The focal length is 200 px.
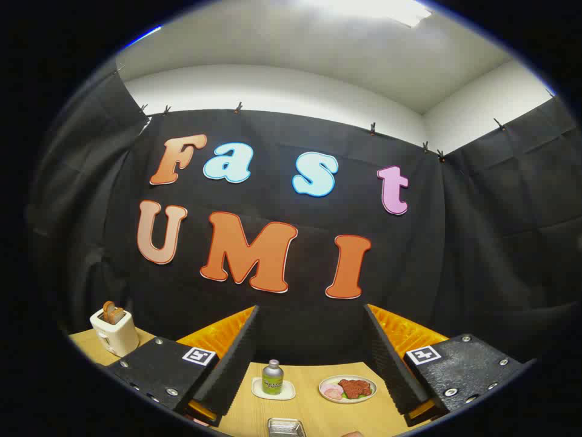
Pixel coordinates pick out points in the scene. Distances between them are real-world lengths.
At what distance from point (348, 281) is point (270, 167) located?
62.7 centimetres

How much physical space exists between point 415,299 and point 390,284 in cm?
17.3

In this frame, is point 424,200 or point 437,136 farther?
point 437,136

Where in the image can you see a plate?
(348, 388)

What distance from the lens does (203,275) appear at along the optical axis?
0.707 meters

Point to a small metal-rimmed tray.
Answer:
(286,426)

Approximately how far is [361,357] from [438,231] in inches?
31.75

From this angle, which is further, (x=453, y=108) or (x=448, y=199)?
(x=453, y=108)

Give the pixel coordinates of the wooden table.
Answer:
(309, 409)

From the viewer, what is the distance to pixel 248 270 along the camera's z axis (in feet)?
2.367

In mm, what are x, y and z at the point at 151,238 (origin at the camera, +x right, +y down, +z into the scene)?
(-631, 94, 725)

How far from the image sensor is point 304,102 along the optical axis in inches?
47.58

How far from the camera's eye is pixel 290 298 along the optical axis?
0.707 m

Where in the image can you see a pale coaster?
[288, 392]

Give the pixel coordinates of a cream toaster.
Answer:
(114, 331)

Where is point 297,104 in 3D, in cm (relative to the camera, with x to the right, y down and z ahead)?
(1.9, -92.5, 119.4)

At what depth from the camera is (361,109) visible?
4.170ft

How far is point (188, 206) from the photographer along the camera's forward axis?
0.762m

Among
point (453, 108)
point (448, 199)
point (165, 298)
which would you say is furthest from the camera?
point (453, 108)

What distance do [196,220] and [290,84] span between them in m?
1.366

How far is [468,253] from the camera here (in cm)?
62.4

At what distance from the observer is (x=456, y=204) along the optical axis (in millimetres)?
758
